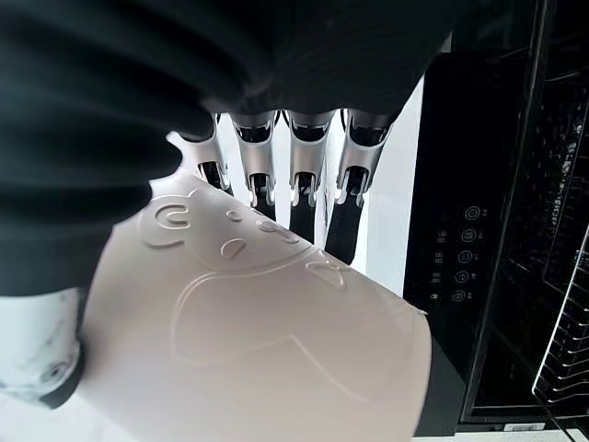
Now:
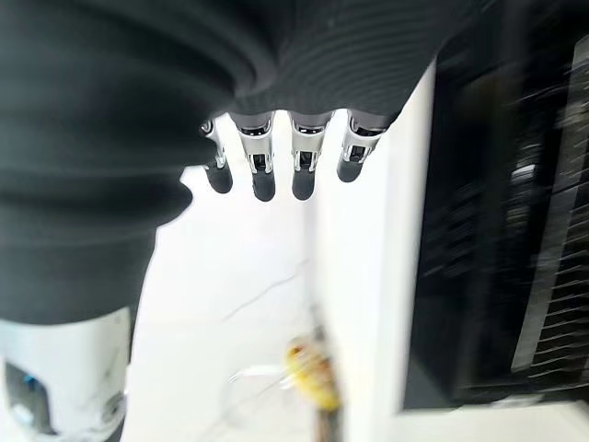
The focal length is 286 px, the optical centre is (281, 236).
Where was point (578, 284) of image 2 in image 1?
out of view
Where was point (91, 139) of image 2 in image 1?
on the gripper
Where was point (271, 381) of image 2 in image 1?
hidden
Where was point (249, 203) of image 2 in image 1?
hidden
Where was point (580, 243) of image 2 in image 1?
out of view
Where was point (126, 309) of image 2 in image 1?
on the gripper
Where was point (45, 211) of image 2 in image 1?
on the gripper
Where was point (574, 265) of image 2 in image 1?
out of view
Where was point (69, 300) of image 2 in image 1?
on the gripper
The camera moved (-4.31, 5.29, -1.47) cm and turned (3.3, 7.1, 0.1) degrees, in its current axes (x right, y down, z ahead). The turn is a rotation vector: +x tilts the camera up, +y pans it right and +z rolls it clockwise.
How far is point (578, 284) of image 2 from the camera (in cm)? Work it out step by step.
Same point in image 1: out of view, so can't triangulate
Depth by eye ≈ 36.2 cm
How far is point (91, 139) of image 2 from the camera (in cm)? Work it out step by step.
Same point in image 1: it moves with the camera, so can't triangulate
Depth by eye ≈ 4.7 cm
